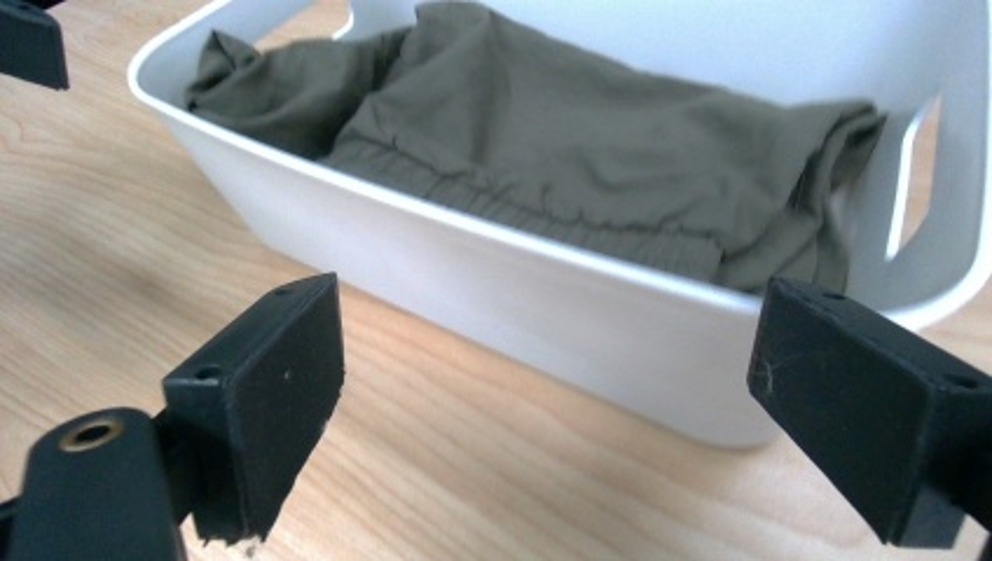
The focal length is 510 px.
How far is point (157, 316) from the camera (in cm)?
24.1
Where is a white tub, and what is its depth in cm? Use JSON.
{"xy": [642, 333], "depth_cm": 13.9}
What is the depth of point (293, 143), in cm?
22.0
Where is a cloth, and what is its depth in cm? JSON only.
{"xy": [651, 169], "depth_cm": 22.3}
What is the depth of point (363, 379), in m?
0.209
